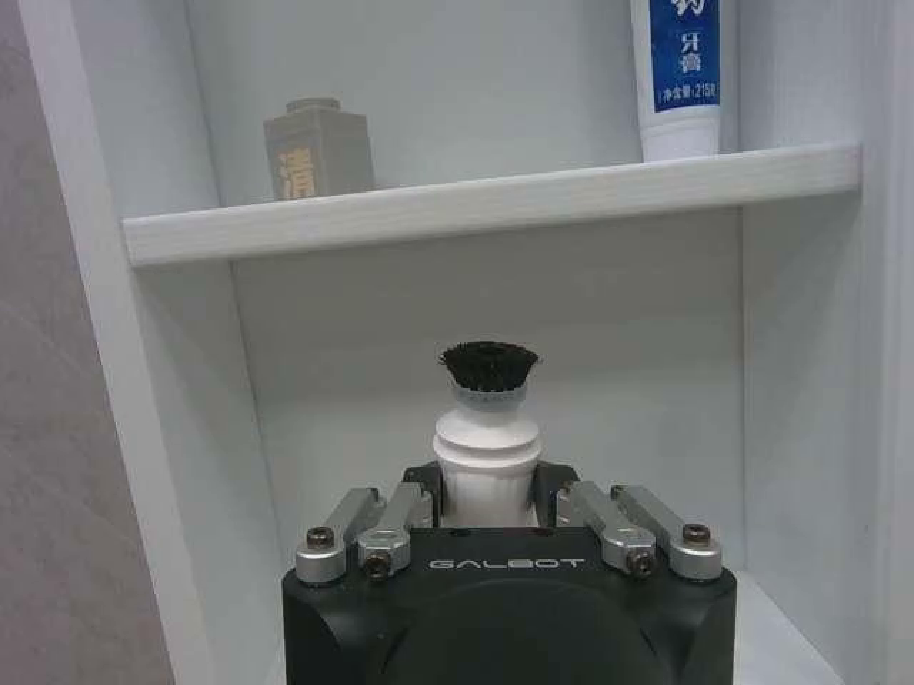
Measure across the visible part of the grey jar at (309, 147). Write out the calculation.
True size: about 4.3 cm
Edges: (267, 152), (368, 141)
Size in pixels = sqrt((368 - 267)^2 + (152 - 141)^2) = 102 px
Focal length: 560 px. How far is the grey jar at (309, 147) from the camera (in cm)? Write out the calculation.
Distance = focal length * true size / size in pixels = 560 * 4.3 / 102 = 23.6 cm
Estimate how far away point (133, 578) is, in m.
0.320
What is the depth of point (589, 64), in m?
0.254
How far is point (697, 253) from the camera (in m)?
0.284
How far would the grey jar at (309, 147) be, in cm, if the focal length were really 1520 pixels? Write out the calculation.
Distance = focal length * true size / size in pixels = 1520 * 4.3 / 102 = 64.1 cm
